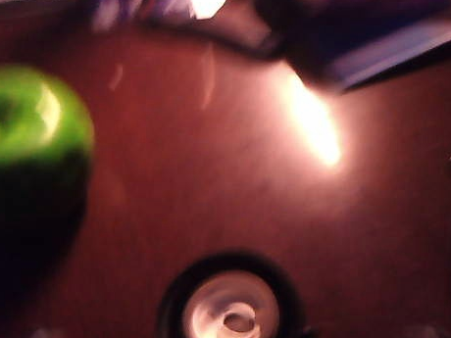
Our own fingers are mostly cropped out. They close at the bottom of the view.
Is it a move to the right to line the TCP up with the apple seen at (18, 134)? no
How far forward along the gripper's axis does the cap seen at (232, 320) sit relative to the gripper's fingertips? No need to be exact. 6 centimetres ahead.
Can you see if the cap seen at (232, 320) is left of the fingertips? yes
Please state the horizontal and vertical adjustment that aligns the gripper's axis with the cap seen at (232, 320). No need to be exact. Move the gripper 1 centimetre left and 8 centimetres down.
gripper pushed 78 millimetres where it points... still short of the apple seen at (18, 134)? yes
